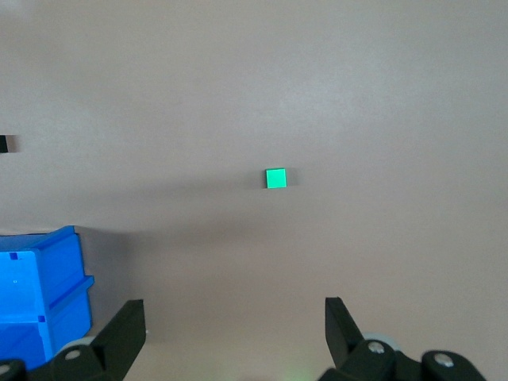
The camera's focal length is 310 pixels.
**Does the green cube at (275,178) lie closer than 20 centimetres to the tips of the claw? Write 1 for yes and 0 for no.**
0

